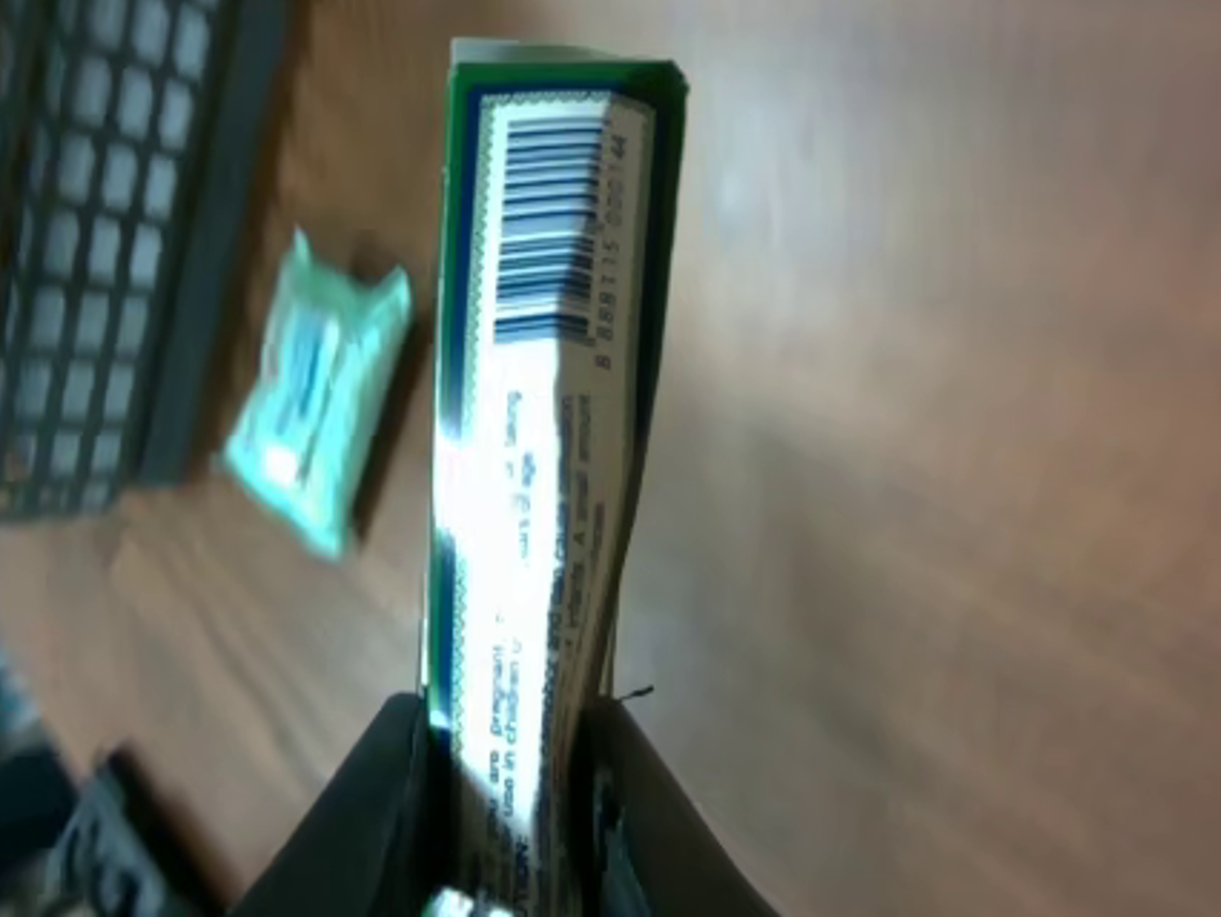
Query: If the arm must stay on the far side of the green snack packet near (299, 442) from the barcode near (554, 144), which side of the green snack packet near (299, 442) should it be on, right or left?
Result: left
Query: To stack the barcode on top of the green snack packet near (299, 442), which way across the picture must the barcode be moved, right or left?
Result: left
